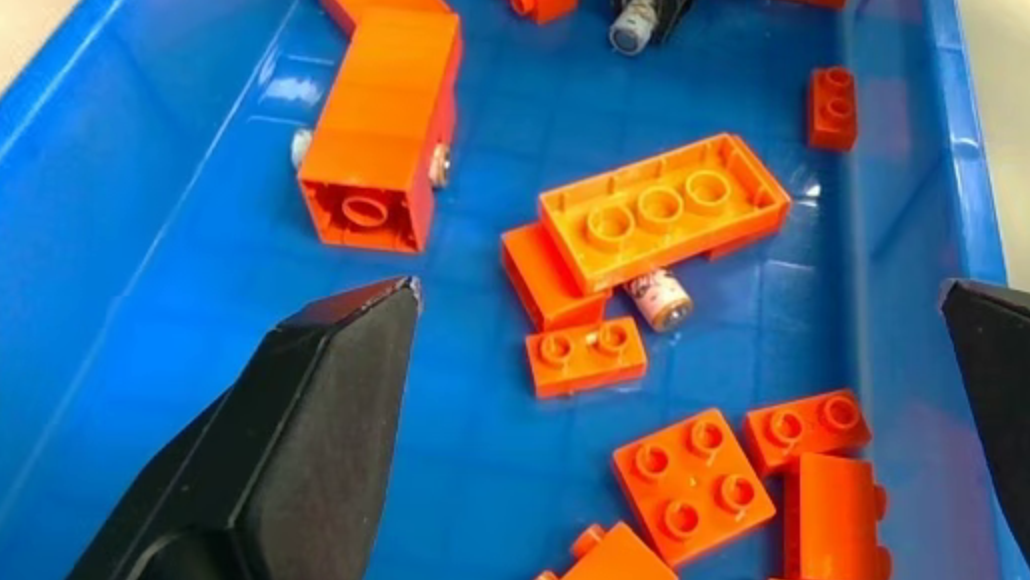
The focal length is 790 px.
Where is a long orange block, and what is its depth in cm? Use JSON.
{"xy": [629, 223], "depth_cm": 20.7}
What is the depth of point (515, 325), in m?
0.211
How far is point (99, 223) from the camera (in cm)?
19.1
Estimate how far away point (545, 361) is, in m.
0.194
